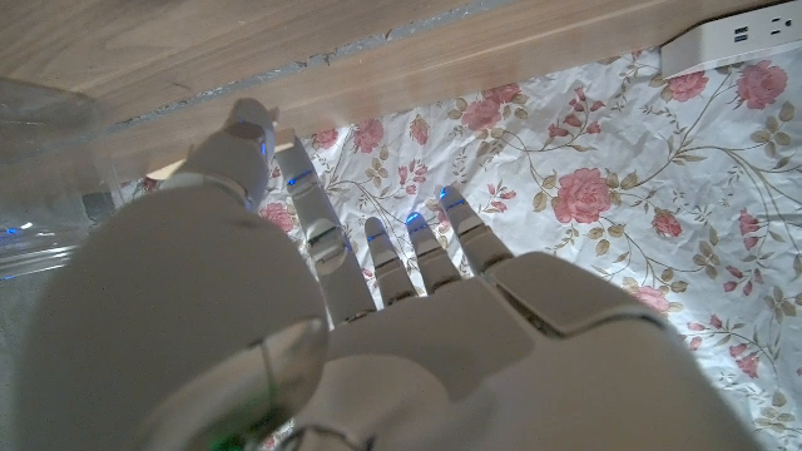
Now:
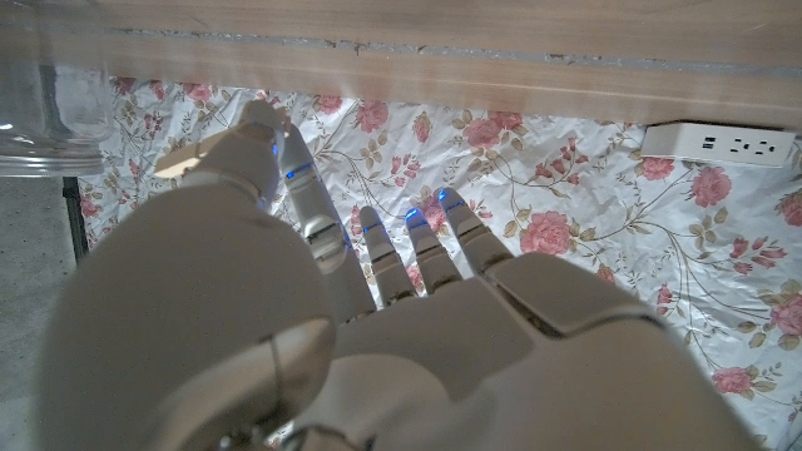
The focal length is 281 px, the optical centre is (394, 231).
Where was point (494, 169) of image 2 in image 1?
[504, 146]
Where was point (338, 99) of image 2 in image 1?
[334, 131]
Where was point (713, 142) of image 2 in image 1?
[746, 32]
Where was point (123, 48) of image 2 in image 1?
[134, 143]
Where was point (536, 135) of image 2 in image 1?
[539, 98]
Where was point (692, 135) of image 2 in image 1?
[717, 34]
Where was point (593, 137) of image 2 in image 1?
[601, 79]
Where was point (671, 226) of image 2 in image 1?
[727, 142]
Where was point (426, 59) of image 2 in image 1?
[398, 47]
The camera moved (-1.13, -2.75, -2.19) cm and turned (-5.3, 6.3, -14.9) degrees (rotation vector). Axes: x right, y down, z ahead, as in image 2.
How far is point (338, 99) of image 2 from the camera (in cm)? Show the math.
In image 1: (334, 131)
Lens distortion: small, but non-square pixels can throw off triangulation
Depth ≈ 53.3 cm
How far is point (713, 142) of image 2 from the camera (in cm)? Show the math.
In image 1: (746, 32)
Lens distortion: small, but non-square pixels can throw off triangulation
Depth ≈ 39.3 cm
